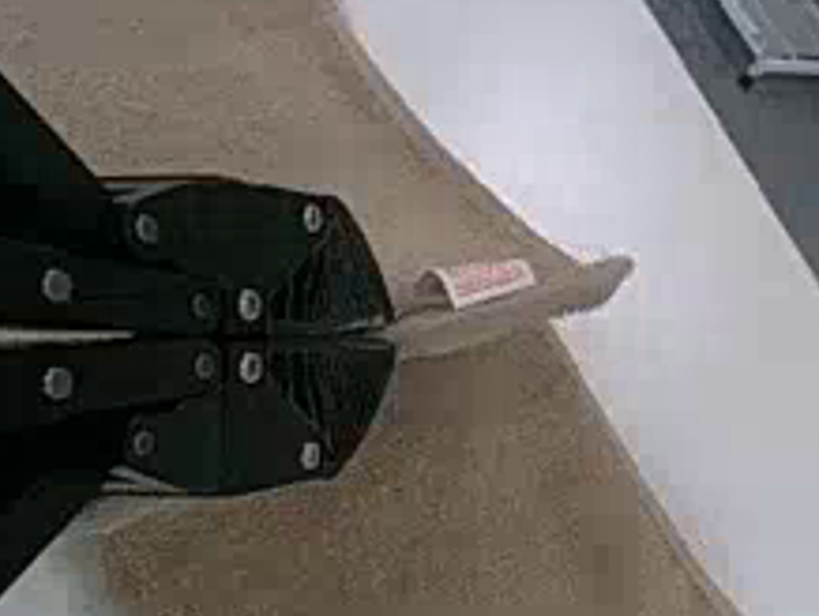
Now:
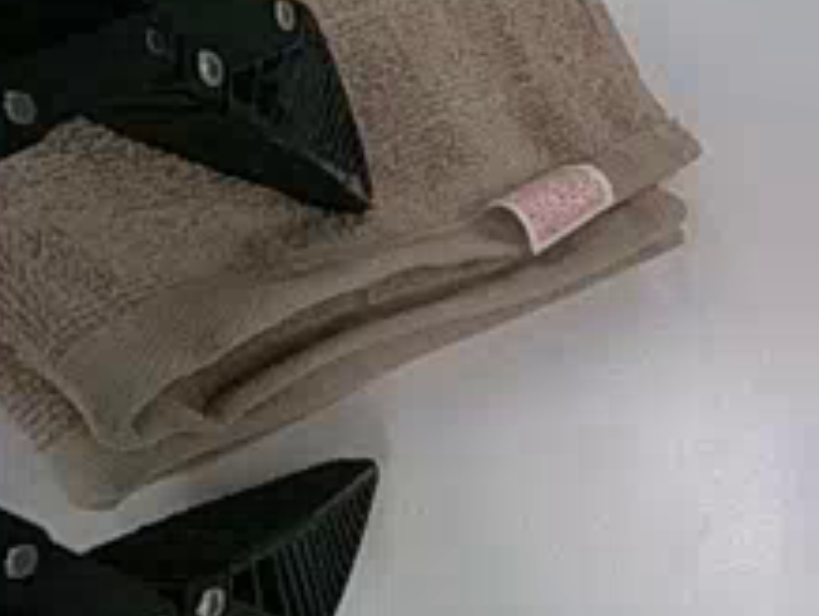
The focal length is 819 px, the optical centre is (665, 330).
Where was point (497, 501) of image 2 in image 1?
out of view
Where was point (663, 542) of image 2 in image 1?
out of view
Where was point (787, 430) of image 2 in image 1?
out of view
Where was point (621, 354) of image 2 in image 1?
out of view
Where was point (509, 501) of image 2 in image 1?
out of view
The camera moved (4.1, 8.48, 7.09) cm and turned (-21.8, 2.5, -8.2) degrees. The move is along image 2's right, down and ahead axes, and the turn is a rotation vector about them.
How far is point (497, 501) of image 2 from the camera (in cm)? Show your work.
Match in image 1: out of view, so can't triangulate
Estimated depth ≈ 21.8 cm
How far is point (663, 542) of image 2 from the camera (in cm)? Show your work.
Match in image 1: out of view, so can't triangulate
Estimated depth ≈ 24.1 cm
